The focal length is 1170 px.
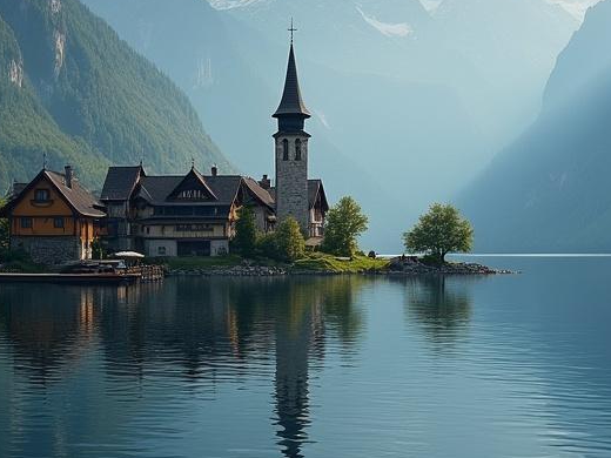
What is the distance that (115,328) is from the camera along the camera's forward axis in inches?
2484

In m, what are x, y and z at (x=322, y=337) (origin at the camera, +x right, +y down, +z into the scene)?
(0.87, 5.49, 59.40)

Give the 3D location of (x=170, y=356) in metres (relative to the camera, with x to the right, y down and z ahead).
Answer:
(-5.60, 5.29, 48.95)

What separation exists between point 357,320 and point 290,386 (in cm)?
3195

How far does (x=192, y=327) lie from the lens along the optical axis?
64.6 meters

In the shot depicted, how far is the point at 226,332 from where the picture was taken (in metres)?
60.9

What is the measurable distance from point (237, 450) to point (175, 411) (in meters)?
5.90

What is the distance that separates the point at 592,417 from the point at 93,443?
14968 mm

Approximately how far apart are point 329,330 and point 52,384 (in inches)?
1034

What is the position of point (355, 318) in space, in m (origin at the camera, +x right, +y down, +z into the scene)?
(3.13, 5.60, 73.19)

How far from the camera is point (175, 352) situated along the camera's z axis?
50.5m

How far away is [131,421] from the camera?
3264cm

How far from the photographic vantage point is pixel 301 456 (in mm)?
28287

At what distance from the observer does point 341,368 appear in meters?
46.3

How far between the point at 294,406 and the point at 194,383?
19.0 feet

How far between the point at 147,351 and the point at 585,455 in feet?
84.2

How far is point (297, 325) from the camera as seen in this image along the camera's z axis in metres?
66.6

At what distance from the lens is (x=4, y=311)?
74032 mm
